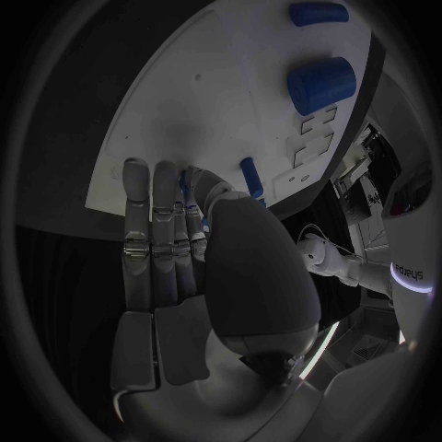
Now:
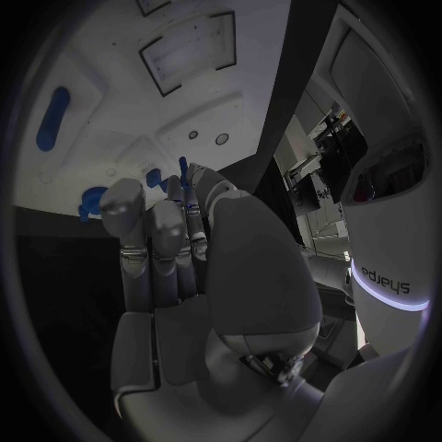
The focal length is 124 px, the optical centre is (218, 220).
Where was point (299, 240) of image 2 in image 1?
[351, 249]
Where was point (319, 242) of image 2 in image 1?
[372, 252]
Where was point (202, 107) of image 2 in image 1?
[301, 165]
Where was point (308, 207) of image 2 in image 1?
[359, 215]
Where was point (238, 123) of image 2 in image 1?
[315, 168]
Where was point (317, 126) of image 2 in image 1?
[362, 132]
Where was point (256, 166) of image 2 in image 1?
[317, 186]
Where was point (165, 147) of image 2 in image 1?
[273, 186]
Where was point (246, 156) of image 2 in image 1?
[313, 182]
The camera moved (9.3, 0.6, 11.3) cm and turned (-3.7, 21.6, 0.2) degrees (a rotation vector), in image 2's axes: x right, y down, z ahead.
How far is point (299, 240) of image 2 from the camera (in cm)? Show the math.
Match in image 1: (351, 249)
Lens distortion: too large to triangulate
Estimated depth ≈ 119.5 cm
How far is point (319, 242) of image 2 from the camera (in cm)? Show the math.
Match in image 1: (372, 252)
Lens distortion: too large to triangulate
Estimated depth ≈ 295.3 cm
